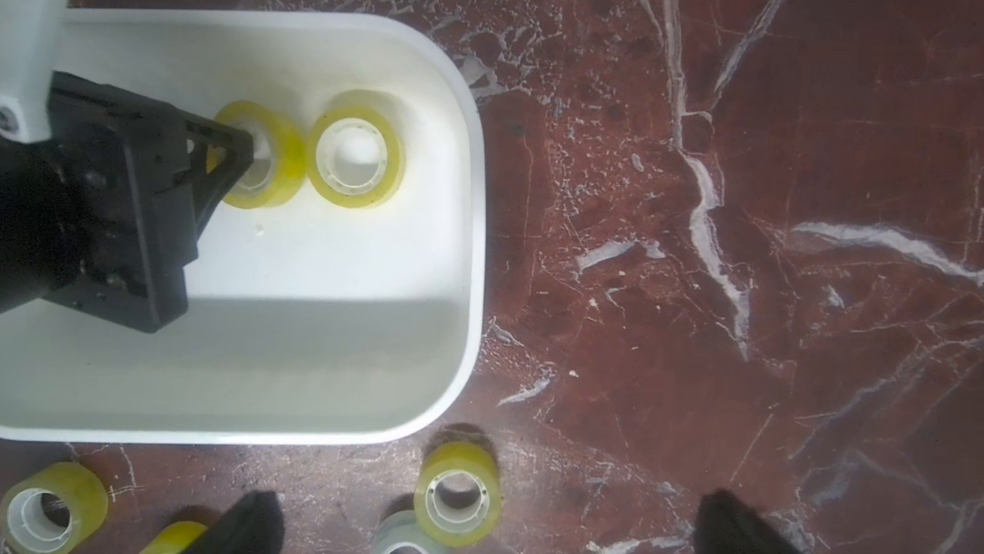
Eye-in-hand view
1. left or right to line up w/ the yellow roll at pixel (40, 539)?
Left
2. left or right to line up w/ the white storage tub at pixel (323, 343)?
Left
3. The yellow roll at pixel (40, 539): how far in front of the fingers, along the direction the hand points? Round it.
9 cm
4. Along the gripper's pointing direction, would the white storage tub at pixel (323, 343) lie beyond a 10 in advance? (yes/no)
No
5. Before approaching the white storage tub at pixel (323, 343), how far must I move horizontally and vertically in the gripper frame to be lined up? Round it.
9 cm to the left, then 6 cm down
